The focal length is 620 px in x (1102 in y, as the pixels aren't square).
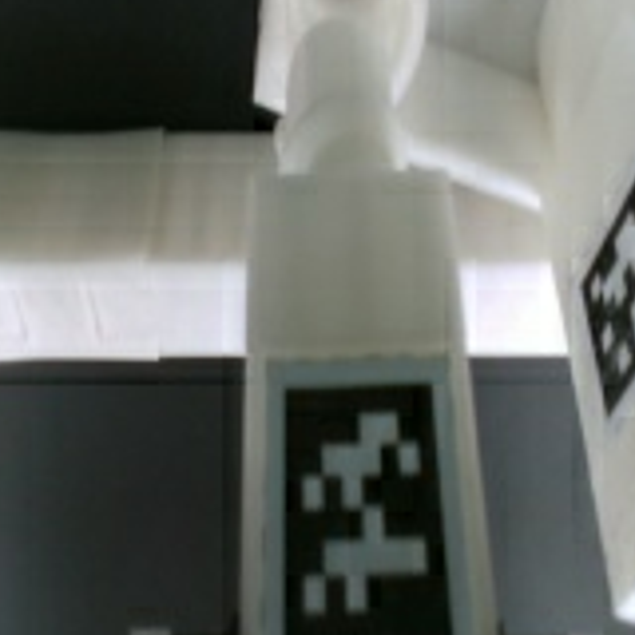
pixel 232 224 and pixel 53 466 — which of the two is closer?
pixel 232 224

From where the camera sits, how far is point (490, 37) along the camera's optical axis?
0.166 meters

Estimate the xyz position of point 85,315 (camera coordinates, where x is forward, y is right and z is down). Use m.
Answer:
(0.170, -0.063, 0.000)

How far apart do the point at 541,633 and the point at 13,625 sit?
0.845ft

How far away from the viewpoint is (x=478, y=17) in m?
0.164

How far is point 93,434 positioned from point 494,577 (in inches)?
6.89

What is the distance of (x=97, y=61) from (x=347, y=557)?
0.427 ft

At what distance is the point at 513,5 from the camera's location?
16.2 centimetres

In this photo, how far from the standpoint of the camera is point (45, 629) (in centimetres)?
31.0

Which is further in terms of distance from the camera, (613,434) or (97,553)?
(97,553)

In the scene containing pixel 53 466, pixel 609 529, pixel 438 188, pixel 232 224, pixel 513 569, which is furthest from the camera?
pixel 513 569

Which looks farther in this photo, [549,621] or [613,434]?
[549,621]

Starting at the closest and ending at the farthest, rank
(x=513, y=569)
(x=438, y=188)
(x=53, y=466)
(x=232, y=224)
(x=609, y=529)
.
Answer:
1. (x=438, y=188)
2. (x=609, y=529)
3. (x=232, y=224)
4. (x=53, y=466)
5. (x=513, y=569)

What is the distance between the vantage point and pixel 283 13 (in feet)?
0.459

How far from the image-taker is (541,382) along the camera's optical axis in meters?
0.225

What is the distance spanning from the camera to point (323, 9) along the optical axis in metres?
0.139

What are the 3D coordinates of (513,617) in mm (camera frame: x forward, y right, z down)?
(296, 93, 80)

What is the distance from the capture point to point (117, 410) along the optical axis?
0.235 m

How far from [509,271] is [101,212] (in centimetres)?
10.9

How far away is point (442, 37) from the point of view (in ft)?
0.545

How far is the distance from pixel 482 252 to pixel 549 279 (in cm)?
1.8

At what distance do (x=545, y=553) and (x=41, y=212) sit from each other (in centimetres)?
21.4

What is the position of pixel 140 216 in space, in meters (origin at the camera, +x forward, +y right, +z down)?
(0.170, -0.048, -0.015)
